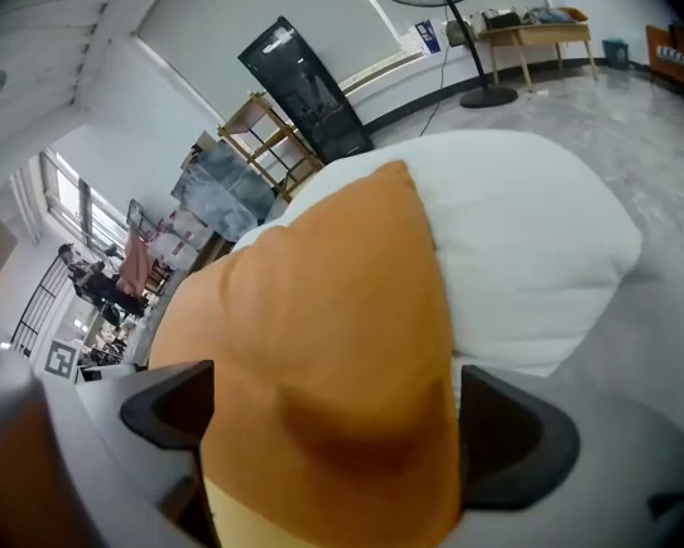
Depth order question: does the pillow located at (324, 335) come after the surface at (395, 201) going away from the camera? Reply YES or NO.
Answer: NO.
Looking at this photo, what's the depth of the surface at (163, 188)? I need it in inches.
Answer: 66.1 inches.
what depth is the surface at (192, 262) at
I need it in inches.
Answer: 67.5 inches.
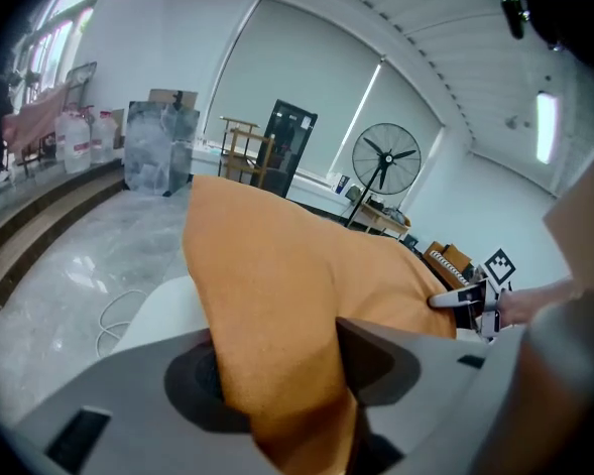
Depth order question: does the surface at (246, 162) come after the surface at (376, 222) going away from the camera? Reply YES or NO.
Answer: NO.
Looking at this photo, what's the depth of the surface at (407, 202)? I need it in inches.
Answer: 101.7 inches.
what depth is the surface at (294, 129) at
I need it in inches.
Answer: 46.5 inches.
